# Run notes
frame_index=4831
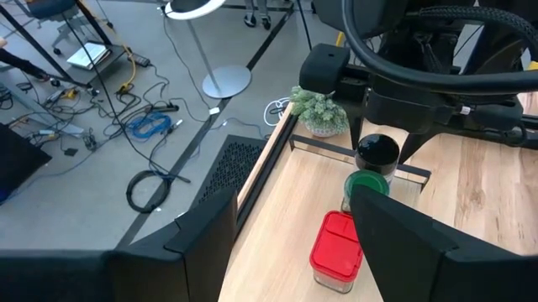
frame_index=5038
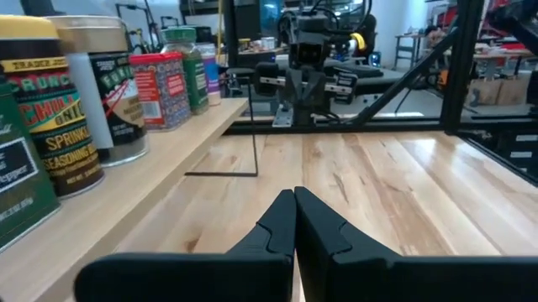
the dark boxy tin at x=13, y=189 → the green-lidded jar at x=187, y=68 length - 0.25 meters
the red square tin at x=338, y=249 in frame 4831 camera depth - 0.27 meters
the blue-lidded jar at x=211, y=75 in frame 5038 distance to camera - 0.42 meters
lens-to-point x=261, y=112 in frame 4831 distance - 1.90 meters
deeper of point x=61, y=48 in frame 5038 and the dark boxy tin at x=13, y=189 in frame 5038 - point x=61, y=48 in frame 5038
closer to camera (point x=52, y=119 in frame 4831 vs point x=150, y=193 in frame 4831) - point x=150, y=193 in frame 4831
